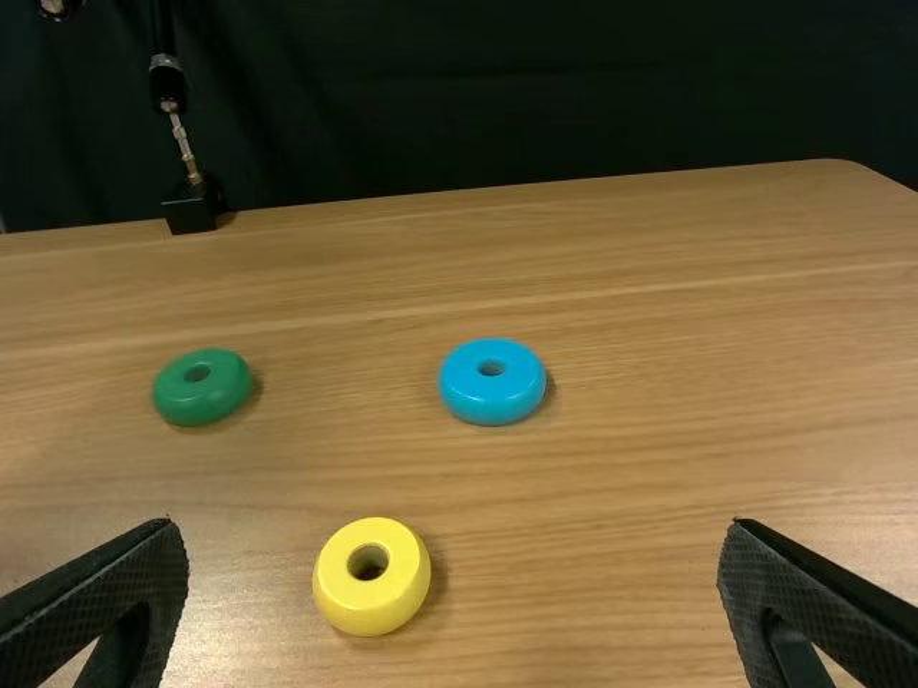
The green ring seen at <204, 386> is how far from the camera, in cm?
Close to 33.2cm.
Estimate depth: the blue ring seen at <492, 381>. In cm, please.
That's 31.6cm.
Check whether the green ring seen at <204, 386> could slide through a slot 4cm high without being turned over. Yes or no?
Yes
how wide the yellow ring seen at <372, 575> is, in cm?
My estimate is 4.6cm.
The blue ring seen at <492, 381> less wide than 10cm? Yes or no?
Yes
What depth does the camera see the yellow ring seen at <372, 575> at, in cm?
The yellow ring seen at <372, 575> sits about 23.8cm away.
